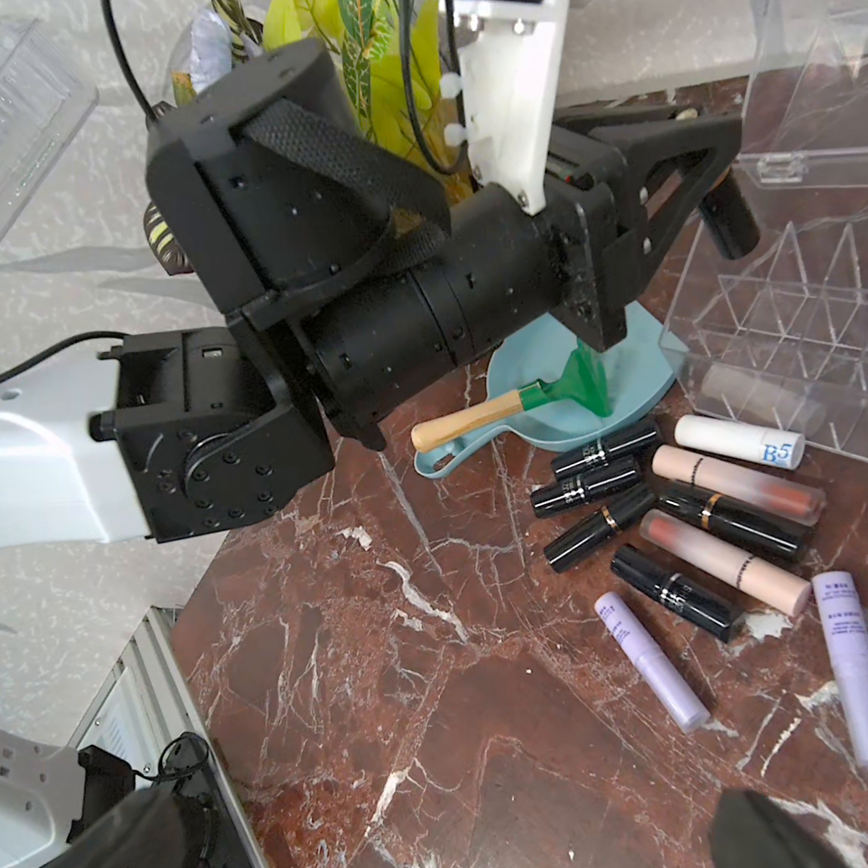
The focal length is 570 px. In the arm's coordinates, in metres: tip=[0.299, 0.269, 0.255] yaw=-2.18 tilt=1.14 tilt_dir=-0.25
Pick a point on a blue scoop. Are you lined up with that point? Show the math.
Blue scoop: pixel (536, 351)
Spot straight below the gripper: (768, 849)
Error right in the picture ≈ -0.087 m
Error up in the picture ≈ 0.337 m
Picture right, in the arm's axes = (cos(yaw), sin(yaw)) = (cos(-2.18), sin(-2.18)) = (-0.572, -0.820)
Picture up, in the arm's axes = (-sin(yaw), cos(yaw)) = (0.820, -0.572)
Move = error right · picture right + error up · picture up = -0.087 · (-0.572, -0.820) + 0.337 · (0.820, -0.572) = (0.326, -0.121) m
Target = tip + move = (0.299, 0.269) + (0.326, -0.121) = (0.625, 0.148) m
Length of the move = √(0.326² + (-0.121)²) = 0.348 m
Lined up (within 0.02 m)? 0.348 ≥ 0.02, so no
